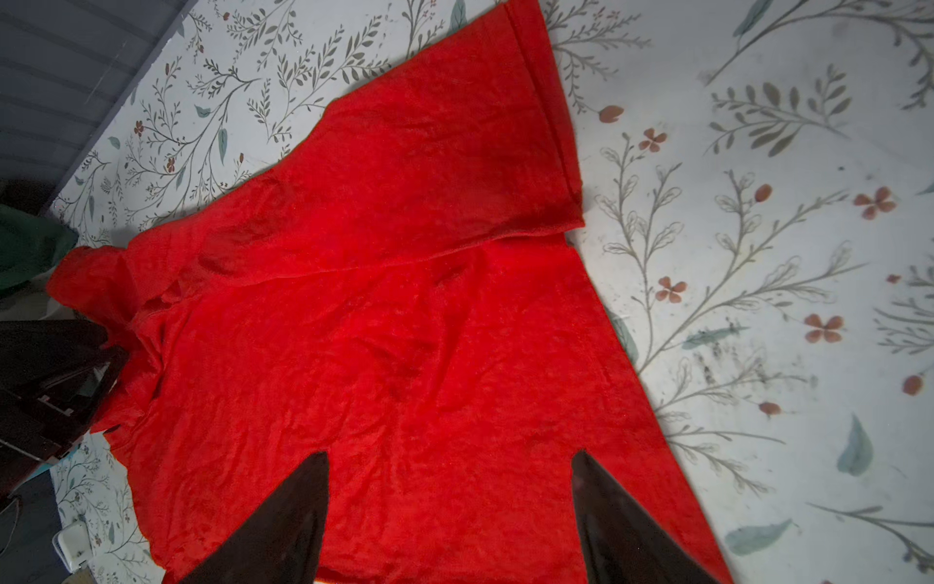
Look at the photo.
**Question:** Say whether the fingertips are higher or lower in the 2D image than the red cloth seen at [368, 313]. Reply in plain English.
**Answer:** In the 2D image, the fingertips appear lower than the red cloth seen at [368, 313].

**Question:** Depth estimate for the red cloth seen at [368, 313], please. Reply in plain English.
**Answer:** The red cloth lies at roughly 25.7 cm from the camera.

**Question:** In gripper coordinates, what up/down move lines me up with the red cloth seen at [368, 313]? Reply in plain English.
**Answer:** In the gripper frame, the vertical correction needed to align with the red cloth seen at [368, 313] is 4.7 cm down.

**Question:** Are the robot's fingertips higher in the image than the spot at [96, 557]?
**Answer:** Yes.

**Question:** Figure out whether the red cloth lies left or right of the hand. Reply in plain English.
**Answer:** To bring the tool in line with the red cloth, nudge it left.

